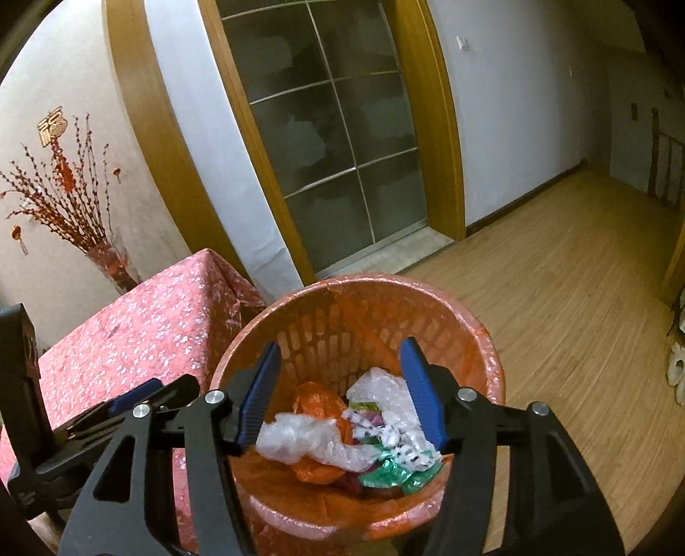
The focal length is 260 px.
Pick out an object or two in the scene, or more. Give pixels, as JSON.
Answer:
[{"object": "clear bag", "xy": [300, 441]}]

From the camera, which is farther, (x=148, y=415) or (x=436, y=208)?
(x=436, y=208)

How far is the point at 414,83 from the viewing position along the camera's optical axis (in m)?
1.11

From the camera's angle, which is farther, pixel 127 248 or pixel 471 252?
pixel 471 252

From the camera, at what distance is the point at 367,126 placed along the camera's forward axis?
1249 millimetres

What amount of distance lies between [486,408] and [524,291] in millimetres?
1370

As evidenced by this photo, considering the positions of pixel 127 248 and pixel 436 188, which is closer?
pixel 127 248

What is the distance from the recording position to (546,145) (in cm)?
154.0

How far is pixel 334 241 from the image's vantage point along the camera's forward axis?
152.1 cm

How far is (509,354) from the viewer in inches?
35.21

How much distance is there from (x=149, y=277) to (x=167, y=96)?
0.71 m

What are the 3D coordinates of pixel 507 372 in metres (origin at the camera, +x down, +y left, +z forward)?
(0.366, -0.650, 0.840)

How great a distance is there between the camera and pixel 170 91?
23.20 inches

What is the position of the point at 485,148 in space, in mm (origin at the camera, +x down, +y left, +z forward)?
(-795, -877, 1293)

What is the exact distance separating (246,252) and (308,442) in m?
0.90

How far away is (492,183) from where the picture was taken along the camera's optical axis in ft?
4.77

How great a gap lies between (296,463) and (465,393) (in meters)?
0.26

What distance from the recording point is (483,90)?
1.08m
